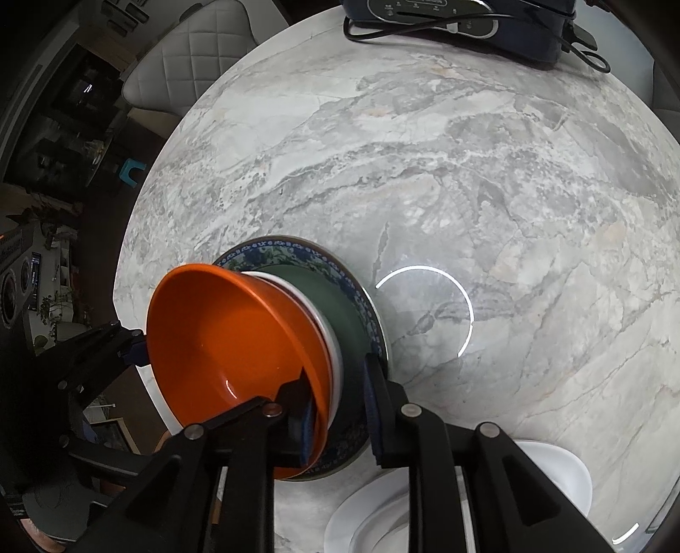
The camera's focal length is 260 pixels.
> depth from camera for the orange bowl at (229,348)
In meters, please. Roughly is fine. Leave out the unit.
0.14
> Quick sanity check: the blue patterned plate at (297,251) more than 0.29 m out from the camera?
Nope.
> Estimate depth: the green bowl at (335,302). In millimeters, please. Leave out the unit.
135
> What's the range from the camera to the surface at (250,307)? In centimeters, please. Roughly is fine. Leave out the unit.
13
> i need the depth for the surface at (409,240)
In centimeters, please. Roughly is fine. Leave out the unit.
17
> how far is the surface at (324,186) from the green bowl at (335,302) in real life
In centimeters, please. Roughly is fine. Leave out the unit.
11
